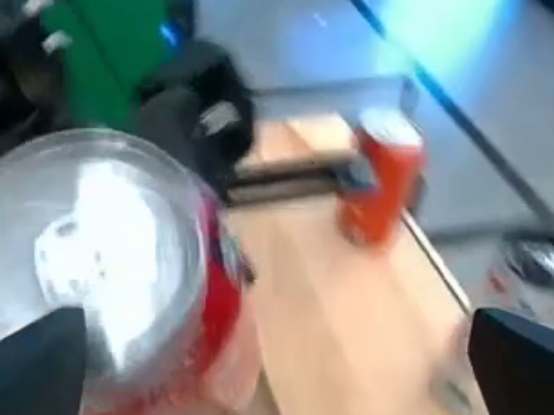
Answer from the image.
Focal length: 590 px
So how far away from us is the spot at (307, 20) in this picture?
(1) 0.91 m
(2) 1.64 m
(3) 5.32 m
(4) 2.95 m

(4) 2.95 m

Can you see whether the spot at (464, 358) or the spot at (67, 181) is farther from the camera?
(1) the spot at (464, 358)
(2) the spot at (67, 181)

(1) the spot at (464, 358)

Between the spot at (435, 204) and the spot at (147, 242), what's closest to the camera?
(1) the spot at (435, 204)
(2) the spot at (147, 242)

(2) the spot at (147, 242)

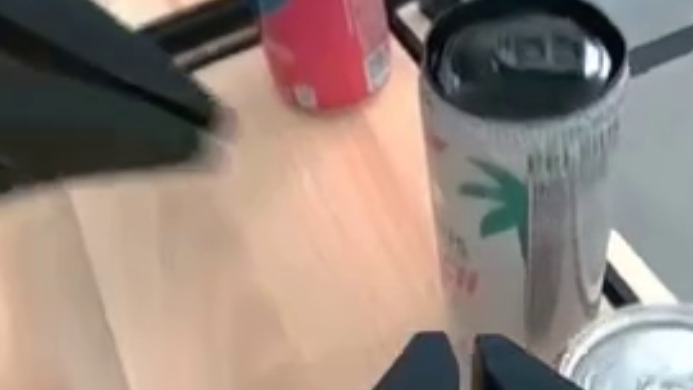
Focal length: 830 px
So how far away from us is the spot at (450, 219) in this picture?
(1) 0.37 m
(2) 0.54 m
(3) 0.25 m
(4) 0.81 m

(3) 0.25 m

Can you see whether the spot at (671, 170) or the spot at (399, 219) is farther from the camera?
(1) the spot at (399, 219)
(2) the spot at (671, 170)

(2) the spot at (671, 170)

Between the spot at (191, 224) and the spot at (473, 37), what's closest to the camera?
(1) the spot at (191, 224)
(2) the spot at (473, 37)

(2) the spot at (473, 37)

